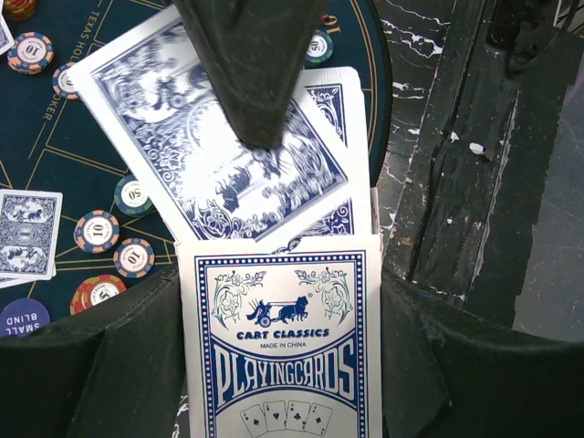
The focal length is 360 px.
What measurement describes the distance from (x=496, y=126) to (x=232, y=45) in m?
0.407

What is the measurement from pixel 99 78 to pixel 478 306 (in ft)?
1.312

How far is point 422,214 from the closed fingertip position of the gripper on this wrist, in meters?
0.291

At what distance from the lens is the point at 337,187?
0.116 metres

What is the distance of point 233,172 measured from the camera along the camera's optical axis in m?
0.115

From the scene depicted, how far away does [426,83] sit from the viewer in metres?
0.409

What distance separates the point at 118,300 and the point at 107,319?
0.016 metres

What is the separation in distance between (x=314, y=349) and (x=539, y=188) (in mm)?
446

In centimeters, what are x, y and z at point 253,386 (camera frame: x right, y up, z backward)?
(-0.8, -3.9, -8.4)

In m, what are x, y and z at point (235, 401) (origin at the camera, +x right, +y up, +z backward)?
(-0.008, -0.029, -0.058)

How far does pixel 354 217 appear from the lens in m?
0.115

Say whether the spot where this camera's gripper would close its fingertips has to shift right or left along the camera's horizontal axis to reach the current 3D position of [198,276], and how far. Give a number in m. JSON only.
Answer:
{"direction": "left", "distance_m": 0.025}

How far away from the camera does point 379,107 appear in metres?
0.396

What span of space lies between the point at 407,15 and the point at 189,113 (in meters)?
0.407

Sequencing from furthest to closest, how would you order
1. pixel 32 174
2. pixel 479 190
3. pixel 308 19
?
pixel 479 190
pixel 32 174
pixel 308 19

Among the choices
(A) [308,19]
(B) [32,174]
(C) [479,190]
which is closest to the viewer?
(A) [308,19]

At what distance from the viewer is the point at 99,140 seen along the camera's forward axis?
0.371 m

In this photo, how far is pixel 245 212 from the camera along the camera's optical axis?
11.4 centimetres

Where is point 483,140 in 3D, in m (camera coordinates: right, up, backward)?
(0.227, 0.093, -0.406)

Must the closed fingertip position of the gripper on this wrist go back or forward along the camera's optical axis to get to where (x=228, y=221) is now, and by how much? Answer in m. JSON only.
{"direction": "back", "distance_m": 0.035}

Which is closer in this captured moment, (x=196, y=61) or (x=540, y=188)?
(x=196, y=61)

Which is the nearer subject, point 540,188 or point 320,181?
point 320,181

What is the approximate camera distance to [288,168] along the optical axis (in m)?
0.115

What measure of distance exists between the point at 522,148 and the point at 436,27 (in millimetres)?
173

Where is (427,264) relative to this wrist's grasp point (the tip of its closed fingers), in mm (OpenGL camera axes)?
(156, -28, -237)

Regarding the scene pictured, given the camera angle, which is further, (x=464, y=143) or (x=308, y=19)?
(x=464, y=143)

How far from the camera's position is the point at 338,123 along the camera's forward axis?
11.7 cm
